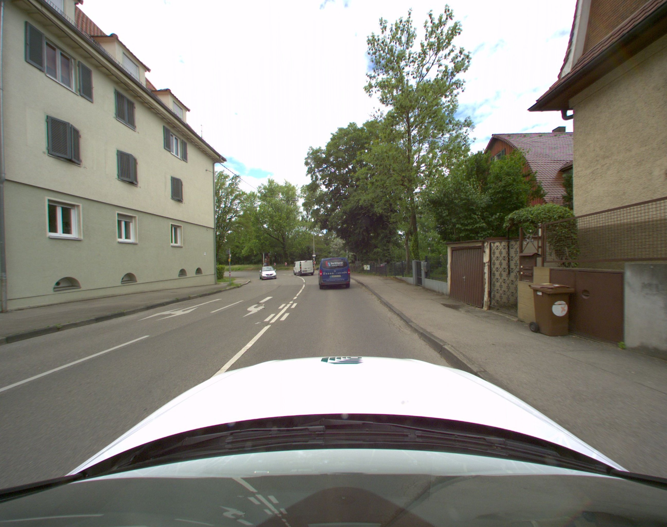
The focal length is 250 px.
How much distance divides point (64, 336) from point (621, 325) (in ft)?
37.1

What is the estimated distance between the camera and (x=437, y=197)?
9.28 meters

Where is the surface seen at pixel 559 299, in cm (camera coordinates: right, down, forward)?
(400, 67, 452)

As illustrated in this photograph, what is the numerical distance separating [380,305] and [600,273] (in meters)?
5.57

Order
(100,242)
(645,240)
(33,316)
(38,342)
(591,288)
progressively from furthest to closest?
(100,242)
(33,316)
(38,342)
(591,288)
(645,240)

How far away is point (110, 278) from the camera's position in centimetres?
1177

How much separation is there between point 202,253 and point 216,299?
921cm

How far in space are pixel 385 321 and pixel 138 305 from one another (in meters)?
9.48

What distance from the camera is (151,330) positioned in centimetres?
639

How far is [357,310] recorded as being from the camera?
308 inches

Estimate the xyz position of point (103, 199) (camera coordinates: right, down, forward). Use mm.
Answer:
(-10683, -2834, 11379)

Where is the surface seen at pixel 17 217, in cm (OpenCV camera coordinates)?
(-1074, -146, 837)

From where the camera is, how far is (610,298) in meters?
3.91

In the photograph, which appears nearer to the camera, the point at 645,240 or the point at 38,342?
the point at 645,240

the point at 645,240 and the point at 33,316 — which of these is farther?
the point at 33,316

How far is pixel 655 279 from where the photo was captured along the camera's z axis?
11.0ft

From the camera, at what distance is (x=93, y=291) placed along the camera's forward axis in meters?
11.0

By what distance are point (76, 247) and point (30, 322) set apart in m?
4.72

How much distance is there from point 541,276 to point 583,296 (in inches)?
37.8

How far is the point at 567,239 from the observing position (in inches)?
206

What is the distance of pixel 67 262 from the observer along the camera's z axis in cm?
995

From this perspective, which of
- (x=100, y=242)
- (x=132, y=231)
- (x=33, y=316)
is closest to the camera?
(x=33, y=316)

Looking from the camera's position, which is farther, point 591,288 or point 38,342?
point 38,342
